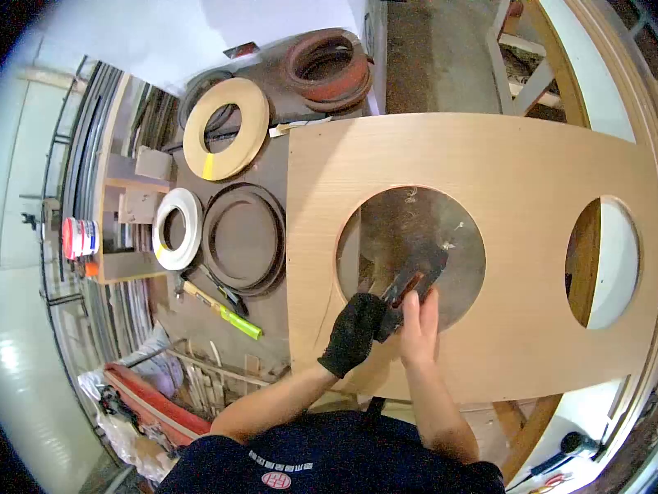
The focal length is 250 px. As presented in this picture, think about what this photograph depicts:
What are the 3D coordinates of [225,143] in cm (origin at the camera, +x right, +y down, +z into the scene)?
(-28.2, -27.7, 60.6)

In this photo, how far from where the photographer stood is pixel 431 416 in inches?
12.41

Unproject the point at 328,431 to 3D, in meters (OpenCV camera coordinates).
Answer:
(-0.009, 0.453, 0.506)

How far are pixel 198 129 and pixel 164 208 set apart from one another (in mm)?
253

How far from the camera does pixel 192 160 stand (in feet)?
1.953

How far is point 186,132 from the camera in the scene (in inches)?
23.45

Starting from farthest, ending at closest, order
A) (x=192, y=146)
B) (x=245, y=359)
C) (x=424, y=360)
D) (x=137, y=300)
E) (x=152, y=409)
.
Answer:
(x=137, y=300) → (x=245, y=359) → (x=152, y=409) → (x=192, y=146) → (x=424, y=360)

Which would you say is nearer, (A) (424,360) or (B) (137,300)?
(A) (424,360)

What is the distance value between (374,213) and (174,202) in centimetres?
88.3

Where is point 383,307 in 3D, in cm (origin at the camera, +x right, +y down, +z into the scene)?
(8.5, 9.5, 38.4)

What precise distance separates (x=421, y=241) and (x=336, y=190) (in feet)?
2.678

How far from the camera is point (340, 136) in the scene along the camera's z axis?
19.38 inches

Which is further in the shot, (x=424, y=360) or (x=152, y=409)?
(x=152, y=409)

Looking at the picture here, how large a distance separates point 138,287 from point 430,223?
2.265m

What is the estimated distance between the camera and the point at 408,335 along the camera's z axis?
0.340 meters

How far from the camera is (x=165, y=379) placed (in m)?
1.391

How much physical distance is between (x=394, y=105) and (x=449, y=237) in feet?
2.477

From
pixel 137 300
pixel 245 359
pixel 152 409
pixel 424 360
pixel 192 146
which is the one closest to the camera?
pixel 424 360

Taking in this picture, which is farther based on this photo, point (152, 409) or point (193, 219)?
point (152, 409)

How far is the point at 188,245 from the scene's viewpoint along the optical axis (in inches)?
23.85

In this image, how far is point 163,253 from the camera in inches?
25.56

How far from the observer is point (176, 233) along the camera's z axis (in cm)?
66.0

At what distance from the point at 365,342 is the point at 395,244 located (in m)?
0.886
